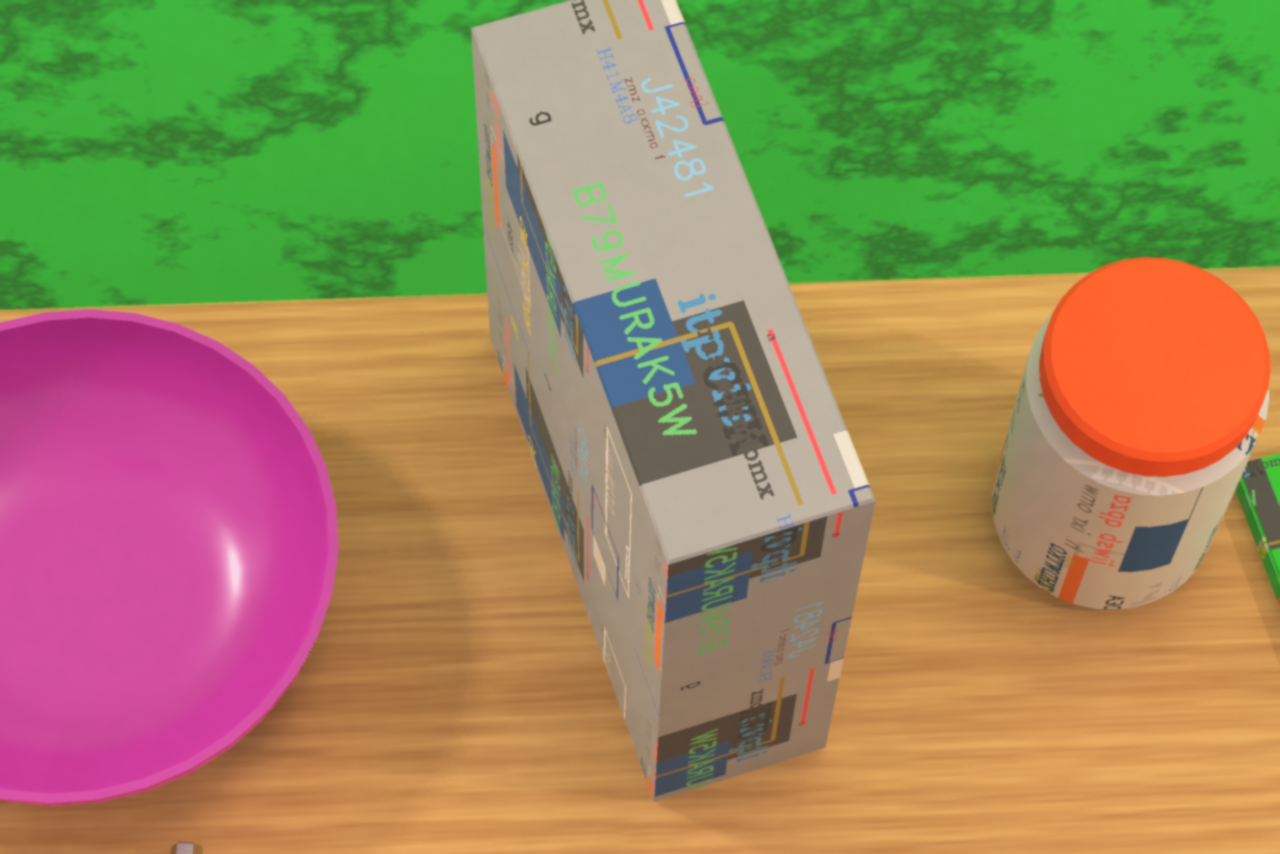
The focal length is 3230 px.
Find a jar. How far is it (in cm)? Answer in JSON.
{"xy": [1130, 432], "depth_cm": 94.7}
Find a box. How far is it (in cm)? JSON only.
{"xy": [666, 389], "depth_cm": 86.1}
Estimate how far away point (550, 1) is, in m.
1.327
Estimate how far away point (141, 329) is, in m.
1.043
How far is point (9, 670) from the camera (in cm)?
103.1
